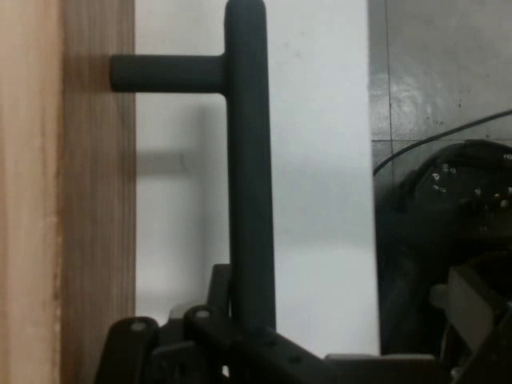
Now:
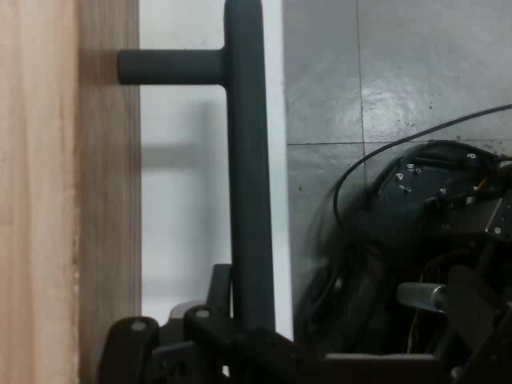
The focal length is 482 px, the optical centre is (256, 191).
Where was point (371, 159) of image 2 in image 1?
[399, 158]
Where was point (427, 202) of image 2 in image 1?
[462, 203]
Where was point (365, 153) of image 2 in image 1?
[393, 151]
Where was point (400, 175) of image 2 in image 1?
[436, 175]
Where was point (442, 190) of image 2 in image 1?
[477, 191]
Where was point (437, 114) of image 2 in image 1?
[466, 113]
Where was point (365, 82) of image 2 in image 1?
[393, 78]
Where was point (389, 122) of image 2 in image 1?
[417, 119]
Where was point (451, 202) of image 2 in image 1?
[485, 204]
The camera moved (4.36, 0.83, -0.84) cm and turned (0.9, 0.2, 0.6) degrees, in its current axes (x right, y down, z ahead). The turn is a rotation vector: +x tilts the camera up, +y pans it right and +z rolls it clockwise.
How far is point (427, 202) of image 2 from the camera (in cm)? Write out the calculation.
Same point in image 1: (462, 203)
Lens distortion: small
With the camera's turn undone = (462, 203) rotated by (-0.9, -0.2, -0.6) degrees = (460, 208)
Shift in x = 460 − 427 = 33 px
Pixels from centre = 460 − 256 = 204 px
Depth = (focal length × move right − pixels from centre × move ahead) ÷ shift = (482 × 4.36 − 204 × (-0.84)) ÷ 33 = (2101.52 − (-171.36)) ÷ 33 = 2272.88 ÷ 33 = 68.9 cm
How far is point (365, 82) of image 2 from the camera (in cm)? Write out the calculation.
Same point in image 1: (393, 78)
Lens distortion: small
With the camera's turn undone = (393, 78) rotated by (-0.9, -0.2, -0.6) degrees = (390, 85)
Shift in x = 390 − 365 = 25 px
Pixels from centre = 390 − 256 = 134 px
Depth = (focal length × move right − pixels from centre × move ahead) ÷ shift = (482 × 4.36 − 134 × (-0.84)) ÷ 25 = (2101.52 − (-112.56)) ÷ 25 = 2214.08 ÷ 25 = 88.6 cm
